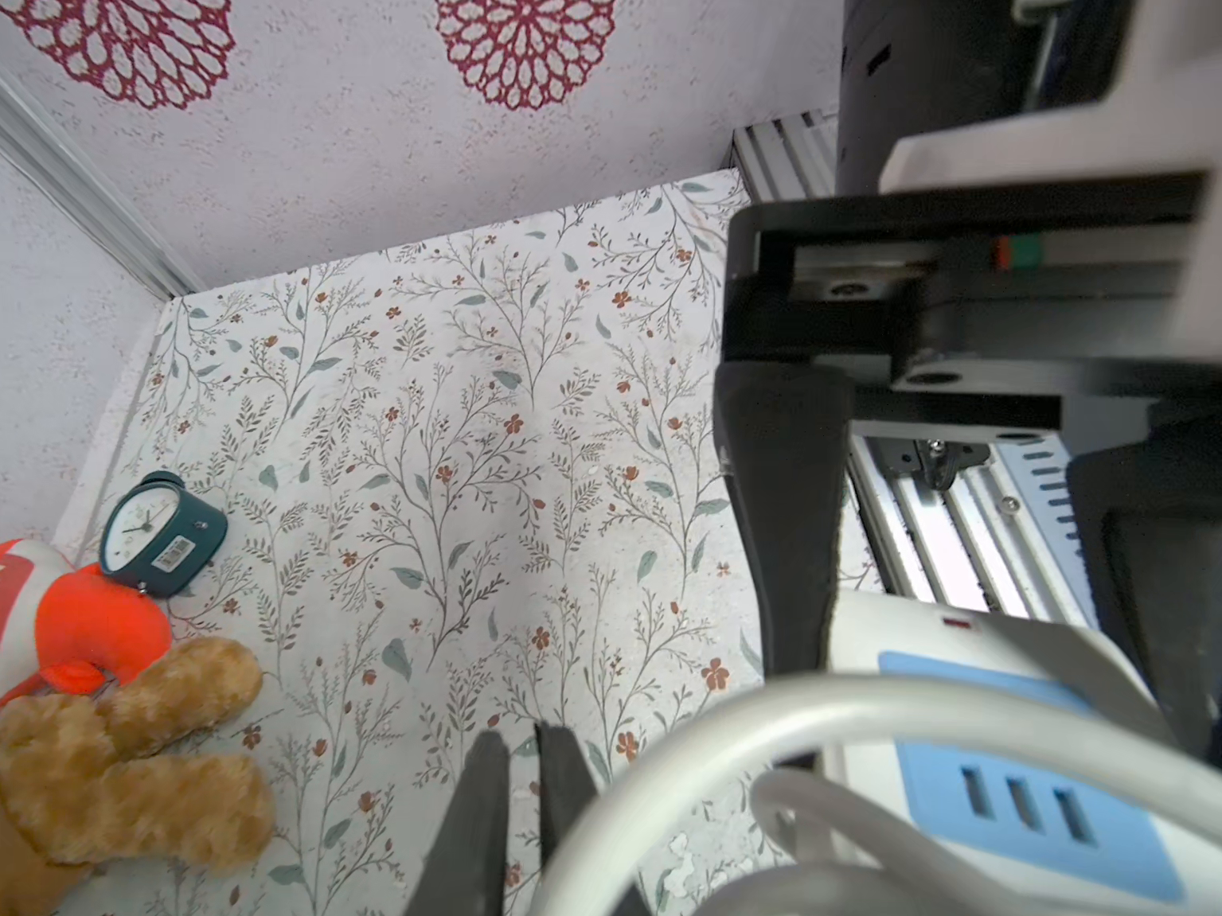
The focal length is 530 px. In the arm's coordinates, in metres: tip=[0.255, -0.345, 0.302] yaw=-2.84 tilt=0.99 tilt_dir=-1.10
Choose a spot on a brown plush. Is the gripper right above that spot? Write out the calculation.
Brown plush: pixel (57, 798)
Where the gripper would land: (539, 755)
Offset right in the image ≈ -0.354 m
Offset up in the image ≈ -0.017 m
Image right, in the arm's axes = (cos(yaw), sin(yaw)) = (cos(-2.84), sin(-2.84)) = (-0.955, -0.297)
Image up, in the arm's axes = (-sin(yaw), cos(yaw)) = (0.297, -0.955)
Move = offset right × image right + offset up × image up = -0.354 × (-0.955, -0.297) + (-0.017) × (0.297, -0.955) = (0.333, 0.121) m
Goal = tip + move = (0.255, -0.345) + (0.333, 0.121) = (0.588, -0.224) m
Distance to move = √(0.333² + 0.121²) = 0.354 m
Lined up (within 0.02 m)? 0.354 ≥ 0.02, so no
